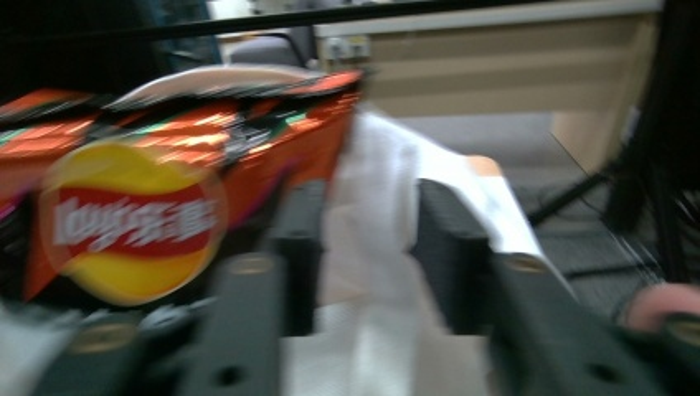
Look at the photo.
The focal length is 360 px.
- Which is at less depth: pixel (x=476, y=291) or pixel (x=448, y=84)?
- Pixel (x=476, y=291)
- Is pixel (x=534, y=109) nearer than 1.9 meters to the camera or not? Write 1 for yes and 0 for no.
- 1
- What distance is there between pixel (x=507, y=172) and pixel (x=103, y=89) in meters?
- 1.78 meters
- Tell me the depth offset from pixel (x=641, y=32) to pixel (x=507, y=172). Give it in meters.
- 0.50 meters
